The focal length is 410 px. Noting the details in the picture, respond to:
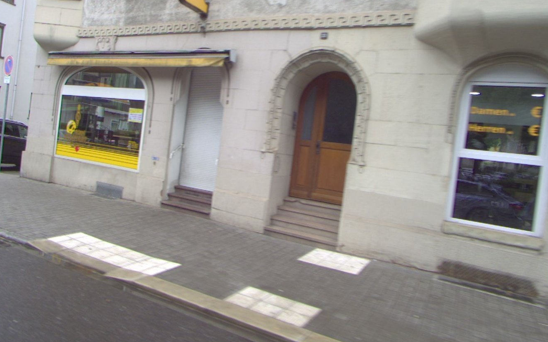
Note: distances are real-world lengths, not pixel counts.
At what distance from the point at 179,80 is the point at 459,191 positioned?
565 cm

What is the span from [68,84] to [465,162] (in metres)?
9.29

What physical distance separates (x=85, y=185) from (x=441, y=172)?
7.80 metres

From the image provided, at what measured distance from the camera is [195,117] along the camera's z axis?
8931 millimetres

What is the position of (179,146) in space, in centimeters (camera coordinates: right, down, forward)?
(-210, -53, 882)

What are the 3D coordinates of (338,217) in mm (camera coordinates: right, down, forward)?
(1156, 809, 7582)

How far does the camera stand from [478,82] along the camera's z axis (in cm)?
631

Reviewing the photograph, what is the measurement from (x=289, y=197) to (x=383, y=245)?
7.51ft

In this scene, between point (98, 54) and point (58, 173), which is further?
point (58, 173)

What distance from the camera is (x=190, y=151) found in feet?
29.5

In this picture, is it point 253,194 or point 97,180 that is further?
point 97,180

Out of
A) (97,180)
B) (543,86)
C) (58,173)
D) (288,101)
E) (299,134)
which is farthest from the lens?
(58,173)

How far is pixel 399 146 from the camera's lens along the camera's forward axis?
657 cm

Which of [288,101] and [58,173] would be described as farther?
[58,173]

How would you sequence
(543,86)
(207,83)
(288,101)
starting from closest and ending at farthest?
(543,86), (288,101), (207,83)

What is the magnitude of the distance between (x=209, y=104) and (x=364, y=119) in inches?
139

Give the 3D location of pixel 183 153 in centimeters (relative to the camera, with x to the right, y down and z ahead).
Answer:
(-205, -38, 904)

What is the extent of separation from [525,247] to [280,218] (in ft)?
12.2

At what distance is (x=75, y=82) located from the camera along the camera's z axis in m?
10.5

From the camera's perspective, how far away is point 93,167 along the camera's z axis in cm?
948

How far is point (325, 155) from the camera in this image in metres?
8.02

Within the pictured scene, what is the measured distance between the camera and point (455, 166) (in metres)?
6.43

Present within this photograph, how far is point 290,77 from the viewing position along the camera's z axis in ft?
24.5
